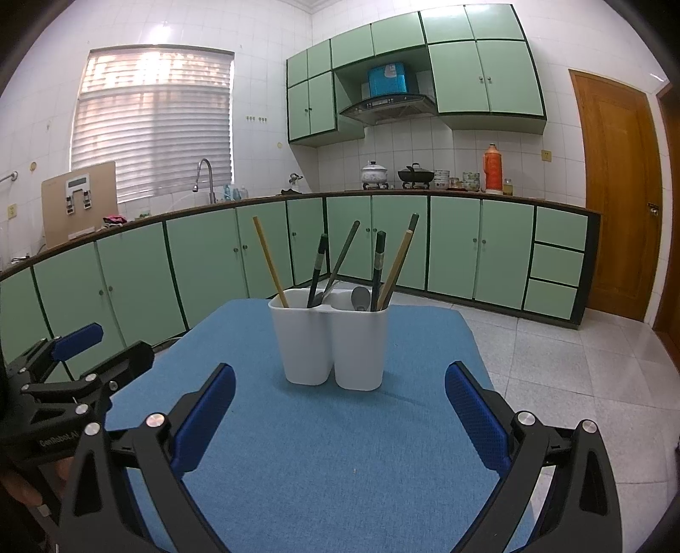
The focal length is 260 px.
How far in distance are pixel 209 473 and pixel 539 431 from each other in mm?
302

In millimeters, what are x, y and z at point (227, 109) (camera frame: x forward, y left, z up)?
(1781, 1018, 1631)

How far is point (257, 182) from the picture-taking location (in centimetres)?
224.3

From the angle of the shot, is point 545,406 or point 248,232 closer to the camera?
point 545,406

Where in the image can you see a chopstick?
[270, 262]

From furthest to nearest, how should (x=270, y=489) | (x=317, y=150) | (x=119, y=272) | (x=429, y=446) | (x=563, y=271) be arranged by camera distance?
(x=317, y=150), (x=563, y=271), (x=119, y=272), (x=429, y=446), (x=270, y=489)

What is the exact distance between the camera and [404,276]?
2.008m

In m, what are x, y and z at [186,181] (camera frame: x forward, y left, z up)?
(1.699, 1.234, 0.868)

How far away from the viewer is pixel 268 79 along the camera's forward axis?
1991mm

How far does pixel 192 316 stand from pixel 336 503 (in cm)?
158.7

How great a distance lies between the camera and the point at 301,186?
2671 mm

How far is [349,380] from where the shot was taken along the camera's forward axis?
34.4 cm

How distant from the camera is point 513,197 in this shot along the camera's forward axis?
1.297m

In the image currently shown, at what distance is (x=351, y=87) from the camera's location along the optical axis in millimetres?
2039

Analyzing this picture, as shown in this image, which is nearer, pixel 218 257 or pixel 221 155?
pixel 218 257

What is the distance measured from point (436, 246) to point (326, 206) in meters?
1.047

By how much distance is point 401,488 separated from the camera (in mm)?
198

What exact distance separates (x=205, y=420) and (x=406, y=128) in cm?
262.2
